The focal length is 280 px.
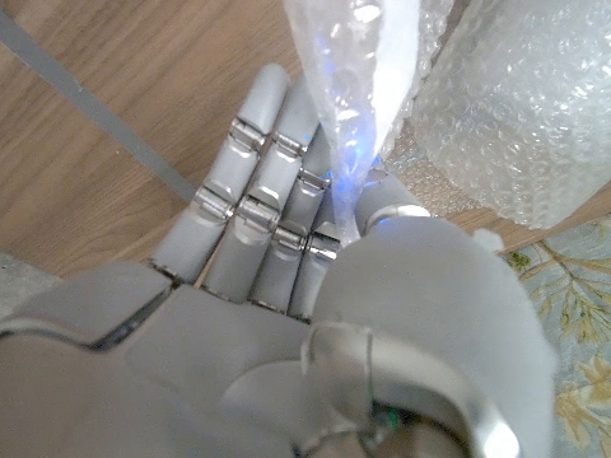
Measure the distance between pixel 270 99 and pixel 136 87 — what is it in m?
0.167

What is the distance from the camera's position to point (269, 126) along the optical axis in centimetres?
11.1

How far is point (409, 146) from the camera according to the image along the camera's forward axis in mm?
295

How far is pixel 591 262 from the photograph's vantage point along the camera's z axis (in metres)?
0.397

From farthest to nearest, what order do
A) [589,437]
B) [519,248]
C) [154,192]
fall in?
1. [519,248]
2. [589,437]
3. [154,192]

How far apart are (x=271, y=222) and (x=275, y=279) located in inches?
0.81

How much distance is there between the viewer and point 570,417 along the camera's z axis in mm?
336

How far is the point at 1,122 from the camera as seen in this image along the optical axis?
0.212m

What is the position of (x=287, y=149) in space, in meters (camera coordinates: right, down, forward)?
(-0.008, -0.029, 0.114)

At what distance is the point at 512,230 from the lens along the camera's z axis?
0.417 m

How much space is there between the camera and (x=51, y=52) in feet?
0.624

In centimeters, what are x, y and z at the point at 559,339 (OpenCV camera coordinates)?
(31.2, 12.7, 37.4)

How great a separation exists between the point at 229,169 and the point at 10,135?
25.3 cm

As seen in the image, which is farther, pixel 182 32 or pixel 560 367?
pixel 560 367

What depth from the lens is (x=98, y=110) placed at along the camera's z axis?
0.721ft

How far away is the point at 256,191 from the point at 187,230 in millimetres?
29

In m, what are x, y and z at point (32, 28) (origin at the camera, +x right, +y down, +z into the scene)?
(-0.184, -0.125, 0.180)

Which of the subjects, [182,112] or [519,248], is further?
[519,248]

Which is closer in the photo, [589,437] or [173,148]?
[173,148]

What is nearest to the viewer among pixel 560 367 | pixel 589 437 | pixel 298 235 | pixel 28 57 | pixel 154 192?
pixel 298 235

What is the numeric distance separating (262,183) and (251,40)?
0.151 metres

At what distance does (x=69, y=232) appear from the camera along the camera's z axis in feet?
0.964

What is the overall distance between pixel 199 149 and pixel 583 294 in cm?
48.5
